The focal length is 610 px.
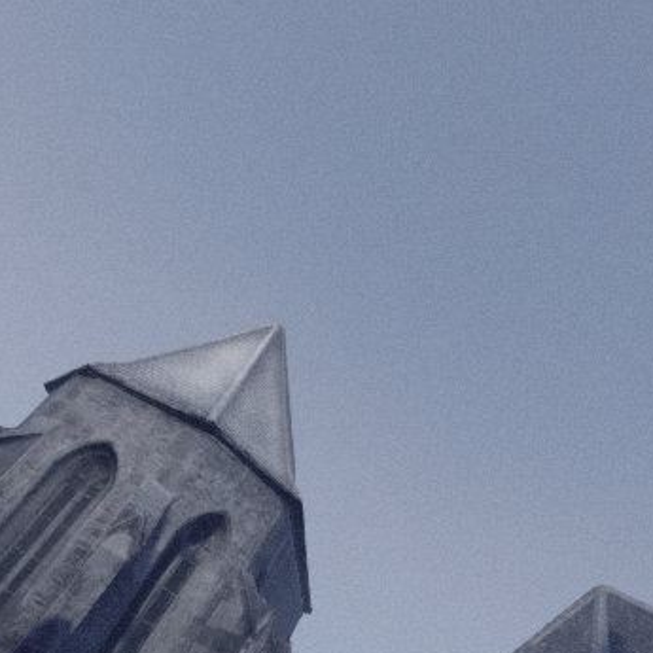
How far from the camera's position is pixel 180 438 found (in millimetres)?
12543

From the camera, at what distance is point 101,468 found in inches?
497

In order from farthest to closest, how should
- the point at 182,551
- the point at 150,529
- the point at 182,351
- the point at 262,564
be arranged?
1. the point at 182,351
2. the point at 262,564
3. the point at 182,551
4. the point at 150,529

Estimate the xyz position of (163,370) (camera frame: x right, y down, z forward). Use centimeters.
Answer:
(-345, 108, 1414)

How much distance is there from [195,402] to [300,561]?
6411 mm

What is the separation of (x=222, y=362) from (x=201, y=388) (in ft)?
4.64

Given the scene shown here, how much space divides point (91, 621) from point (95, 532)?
4.87 feet

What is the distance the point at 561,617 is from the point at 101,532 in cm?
1360

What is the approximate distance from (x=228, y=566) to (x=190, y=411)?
128 inches

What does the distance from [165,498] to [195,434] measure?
1.41 metres

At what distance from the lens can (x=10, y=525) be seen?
38.3 feet

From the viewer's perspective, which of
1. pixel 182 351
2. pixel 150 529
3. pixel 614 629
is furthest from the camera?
pixel 614 629

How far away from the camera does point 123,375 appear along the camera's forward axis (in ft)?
43.7

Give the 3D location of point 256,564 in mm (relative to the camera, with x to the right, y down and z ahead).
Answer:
(-1423, 5273, 13252)

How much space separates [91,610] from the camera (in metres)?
10.8

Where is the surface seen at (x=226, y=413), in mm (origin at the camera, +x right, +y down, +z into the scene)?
(-2030, 1969, 13419)

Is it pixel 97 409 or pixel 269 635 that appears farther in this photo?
pixel 97 409

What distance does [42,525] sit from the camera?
39.1 feet

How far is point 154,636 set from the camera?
11.7m

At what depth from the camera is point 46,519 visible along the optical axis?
39.3ft

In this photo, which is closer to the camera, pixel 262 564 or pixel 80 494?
pixel 80 494

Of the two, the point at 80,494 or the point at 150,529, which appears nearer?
the point at 150,529

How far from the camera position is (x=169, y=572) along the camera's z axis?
12207mm
